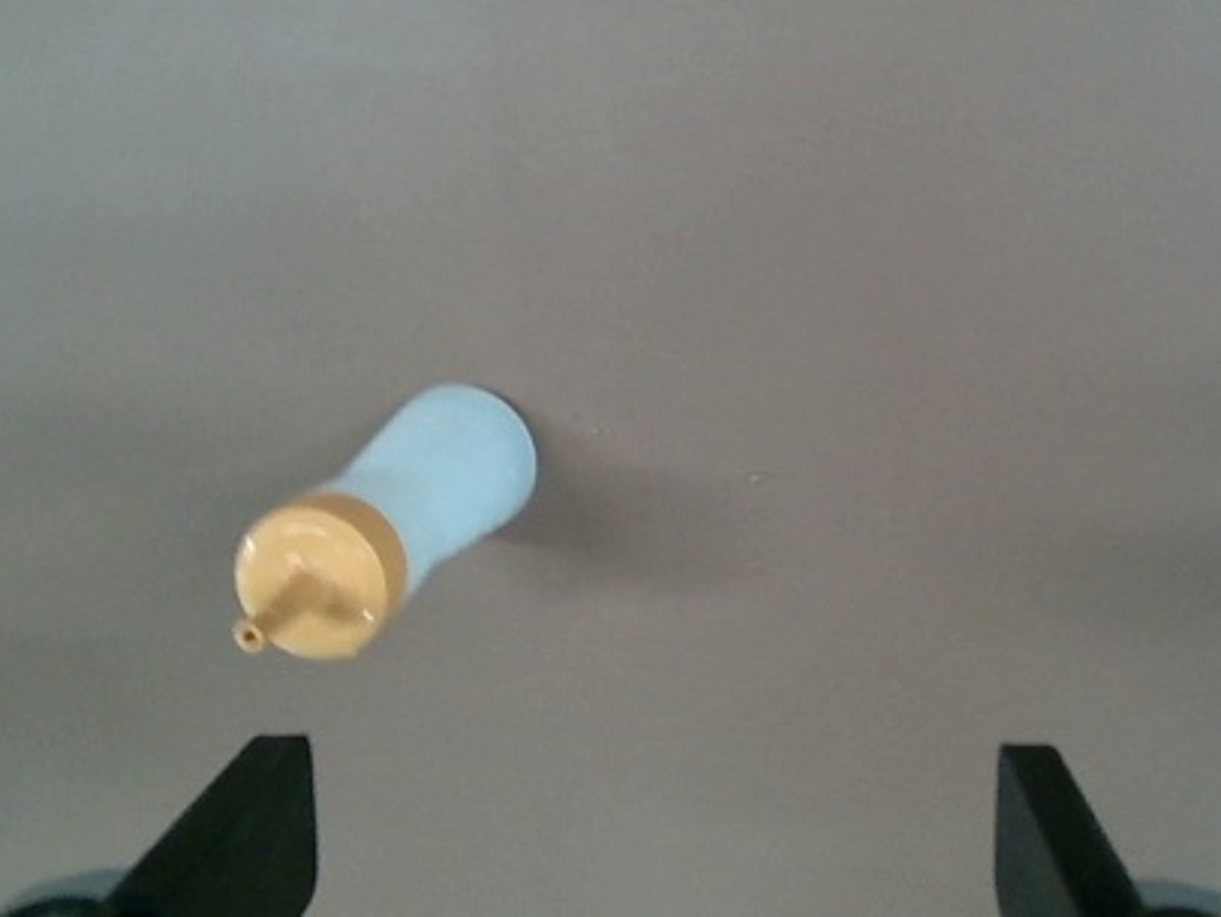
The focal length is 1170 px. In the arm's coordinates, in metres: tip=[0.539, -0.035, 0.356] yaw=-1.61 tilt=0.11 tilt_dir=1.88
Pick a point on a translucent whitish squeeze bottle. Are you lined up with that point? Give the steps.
Translucent whitish squeeze bottle: pixel (329, 563)
Where the gripper would land: (791, 356)
Gap right in the picture ~ -0.145 m
Gap up in the picture ~ -0.046 m
Picture right, in the arm's axes = (cos(yaw), sin(yaw)) = (cos(-1.61), sin(-1.61)) = (-0.039, -0.999)
Picture up, in the arm's axes = (-sin(yaw), cos(yaw)) = (0.999, -0.039)
Move = gap right * picture right + gap up * picture up = -0.145 * (-0.039, -0.999) + (-0.046) * (0.999, -0.039) = (-0.040, 0.147) m
Goal = tip + move = (0.539, -0.035) + (-0.040, 0.147) = (0.499, 0.112) m
Length of the move = sqrt((-0.040)**2 + 0.147**2) = 0.152 m
Lined up (within 0.02 m)? 0.152 >= 0.02, so no
